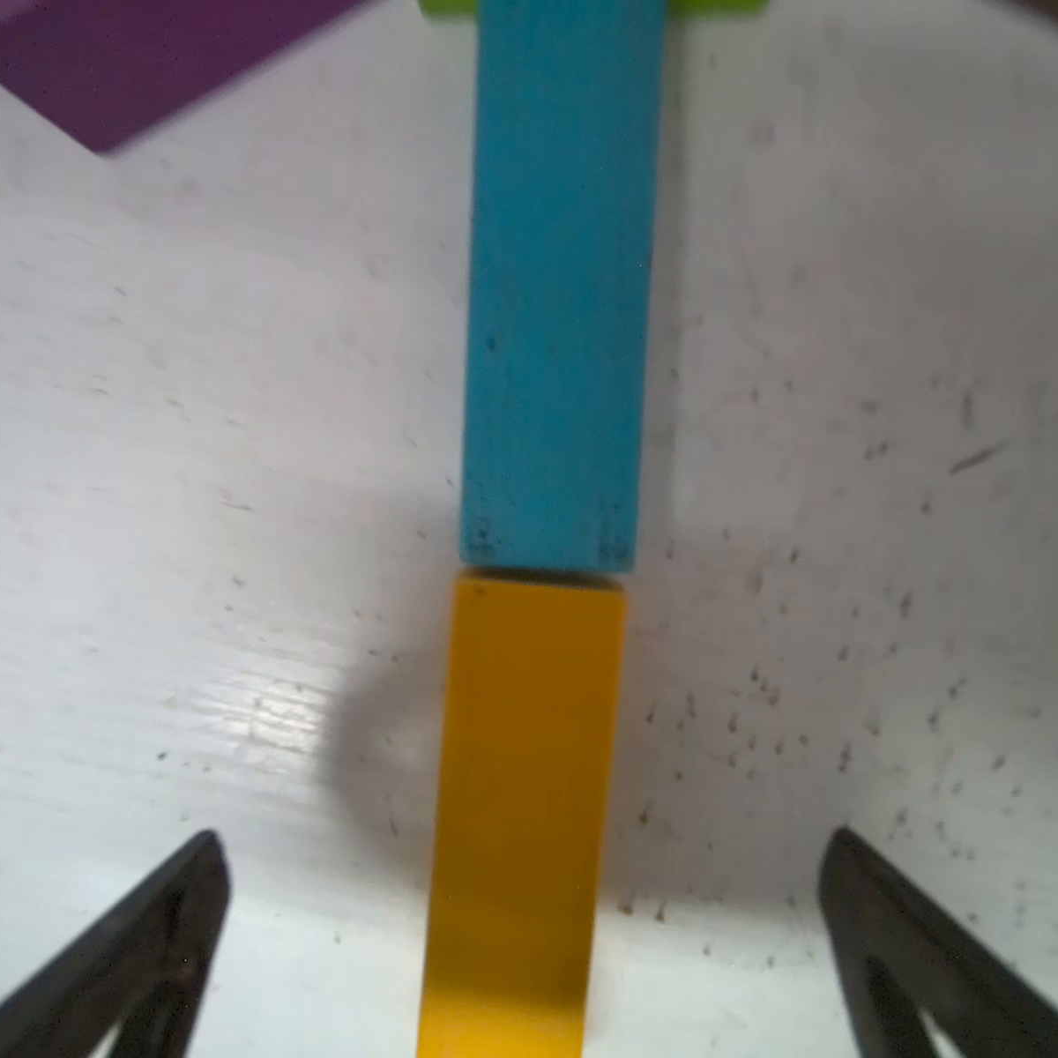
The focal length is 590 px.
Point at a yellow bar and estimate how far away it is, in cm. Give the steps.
Position in the image: (539, 637)
Endpoints: (436, 814), (602, 829)
Size in the image = √((602 − 436)² + (829 − 814)²) = 167 px
True size ≈ 2.8 cm
Distance from the camera = focal length × true size ÷ size in the image = 590 × 2.8 ÷ 167 = 9.9 cm
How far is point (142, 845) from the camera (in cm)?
11.9
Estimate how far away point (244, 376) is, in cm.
11.2
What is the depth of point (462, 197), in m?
0.11
